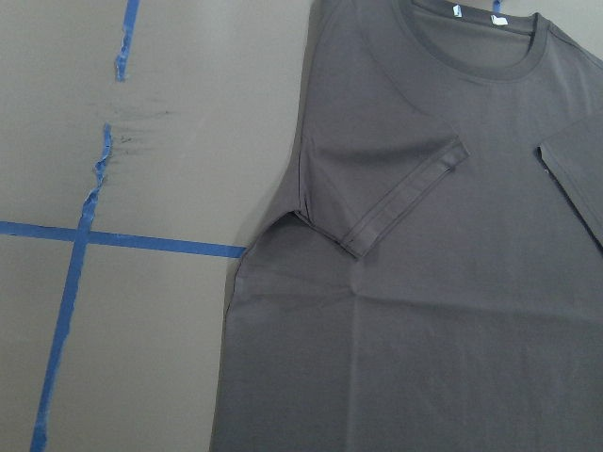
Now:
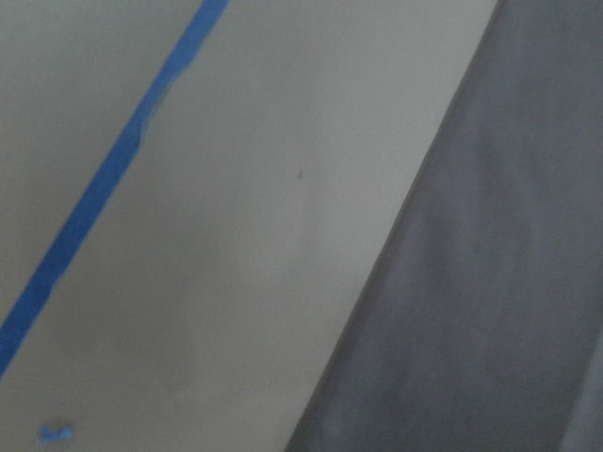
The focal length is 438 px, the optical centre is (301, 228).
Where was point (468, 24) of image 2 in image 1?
[206, 391]
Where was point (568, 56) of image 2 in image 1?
[275, 380]
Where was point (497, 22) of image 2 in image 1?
[224, 380]
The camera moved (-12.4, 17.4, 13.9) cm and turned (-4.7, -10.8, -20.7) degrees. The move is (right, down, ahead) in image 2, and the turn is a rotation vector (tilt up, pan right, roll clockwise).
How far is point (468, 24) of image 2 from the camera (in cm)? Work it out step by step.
In image 1: (206, 391)
Lens distortion: small
With the camera's turn undone = (206, 391) rotated by (4.7, 10.8, 20.7) degrees = (248, 320)
Shift in y = 320 - 24 = 296 px
Pixels from centre = 320 - 228 = 92 px
Depth = (focal length * move down - pixels from centre * move ahead) / shift = (438 * 17.4 - 92 * 13.9) / 296 = (7621.2 - 1278.8) / 296 = 6342.4 / 296 = 21.4 cm
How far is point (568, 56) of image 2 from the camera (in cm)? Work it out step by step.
In image 1: (275, 380)
Lens distortion: small
With the camera's turn undone = (275, 380) rotated by (4.7, 10.8, 20.7) degrees = (311, 337)
Shift in y = 337 - 56 = 281 px
Pixels from centre = 337 - 228 = 109 px
Depth = (focal length * move down - pixels from centre * move ahead) / shift = (438 * 17.4 - 109 * 13.9) / 281 = (7621.2 - 1515.1) / 281 = 6106.1 / 281 = 21.7 cm
